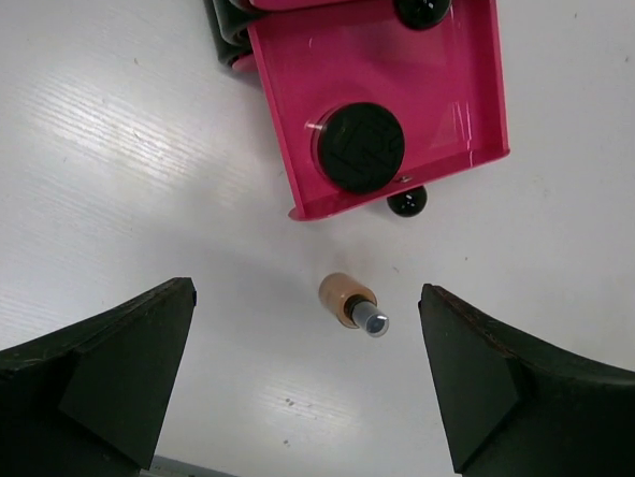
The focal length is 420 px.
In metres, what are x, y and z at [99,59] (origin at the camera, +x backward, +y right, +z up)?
(-0.317, -0.164, 0.134)

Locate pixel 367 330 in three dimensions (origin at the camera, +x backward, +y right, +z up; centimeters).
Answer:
(-30.2, 3.6, -6.6)

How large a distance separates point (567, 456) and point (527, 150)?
1.387ft

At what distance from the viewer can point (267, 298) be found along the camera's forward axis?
375 millimetres

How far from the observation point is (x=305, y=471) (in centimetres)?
40.8

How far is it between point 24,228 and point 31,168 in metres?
0.05

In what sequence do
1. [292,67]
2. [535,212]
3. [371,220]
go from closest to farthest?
1. [292,67]
2. [371,220]
3. [535,212]

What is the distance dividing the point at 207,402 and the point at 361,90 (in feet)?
0.95

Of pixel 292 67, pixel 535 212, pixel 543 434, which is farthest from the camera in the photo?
pixel 535 212

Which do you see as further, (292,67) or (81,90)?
(81,90)

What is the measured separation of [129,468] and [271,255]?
271 millimetres

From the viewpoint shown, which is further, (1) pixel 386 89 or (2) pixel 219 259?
(2) pixel 219 259

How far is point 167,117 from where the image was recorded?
33.5 centimetres

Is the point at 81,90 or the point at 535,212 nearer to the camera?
the point at 81,90

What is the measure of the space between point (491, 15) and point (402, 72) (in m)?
0.07

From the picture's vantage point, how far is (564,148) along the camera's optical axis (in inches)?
17.28

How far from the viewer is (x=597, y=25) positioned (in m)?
0.43

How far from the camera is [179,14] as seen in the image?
32.8 cm

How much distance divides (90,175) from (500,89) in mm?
315

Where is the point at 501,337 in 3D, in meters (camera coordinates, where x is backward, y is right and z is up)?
(-0.092, 0.040, -0.022)

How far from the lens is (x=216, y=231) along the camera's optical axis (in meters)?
0.36

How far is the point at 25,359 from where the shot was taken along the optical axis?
7.6 cm

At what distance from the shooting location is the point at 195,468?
0.38 meters
